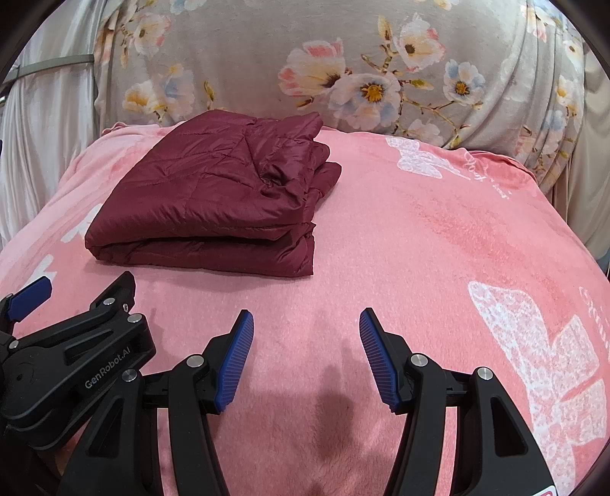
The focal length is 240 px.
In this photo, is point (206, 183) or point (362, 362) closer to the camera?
point (362, 362)

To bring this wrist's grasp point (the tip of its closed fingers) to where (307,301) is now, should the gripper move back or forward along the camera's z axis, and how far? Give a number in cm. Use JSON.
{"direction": "forward", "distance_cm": 4.6}

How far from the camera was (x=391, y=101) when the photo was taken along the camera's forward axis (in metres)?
0.550

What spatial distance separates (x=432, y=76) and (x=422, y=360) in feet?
2.478

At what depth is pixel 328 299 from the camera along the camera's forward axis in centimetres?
17.9

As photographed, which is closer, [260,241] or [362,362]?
[362,362]

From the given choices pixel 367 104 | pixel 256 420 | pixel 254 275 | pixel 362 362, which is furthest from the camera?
pixel 367 104

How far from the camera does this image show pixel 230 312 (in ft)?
0.540

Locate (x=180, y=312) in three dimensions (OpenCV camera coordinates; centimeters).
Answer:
(-9.8, 4.4, 16.1)

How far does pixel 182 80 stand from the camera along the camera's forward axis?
48.9 centimetres

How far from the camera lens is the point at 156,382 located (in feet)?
0.206

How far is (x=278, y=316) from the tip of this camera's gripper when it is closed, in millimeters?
42

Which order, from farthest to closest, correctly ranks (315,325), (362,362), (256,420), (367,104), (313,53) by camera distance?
1. (367,104)
2. (313,53)
3. (315,325)
4. (362,362)
5. (256,420)

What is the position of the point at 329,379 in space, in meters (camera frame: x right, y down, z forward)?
(0.014, 0.075, 0.129)

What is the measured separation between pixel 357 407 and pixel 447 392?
69 millimetres

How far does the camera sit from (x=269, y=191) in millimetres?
174

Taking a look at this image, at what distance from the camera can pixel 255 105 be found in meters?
0.572

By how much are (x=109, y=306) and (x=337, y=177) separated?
0.314m

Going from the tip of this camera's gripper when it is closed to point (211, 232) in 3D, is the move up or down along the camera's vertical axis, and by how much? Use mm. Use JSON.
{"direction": "up", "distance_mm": 53}

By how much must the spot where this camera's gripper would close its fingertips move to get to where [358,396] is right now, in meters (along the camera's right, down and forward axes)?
(0.029, 0.046, -0.009)

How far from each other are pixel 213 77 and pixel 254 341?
700 mm

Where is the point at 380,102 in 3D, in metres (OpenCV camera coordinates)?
(0.212, -0.439, 0.551)

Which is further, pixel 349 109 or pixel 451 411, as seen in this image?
pixel 349 109

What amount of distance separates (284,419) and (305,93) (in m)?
0.680

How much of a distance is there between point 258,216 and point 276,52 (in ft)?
1.869

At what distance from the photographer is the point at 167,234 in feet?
0.550

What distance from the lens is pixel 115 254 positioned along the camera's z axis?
18.5 centimetres
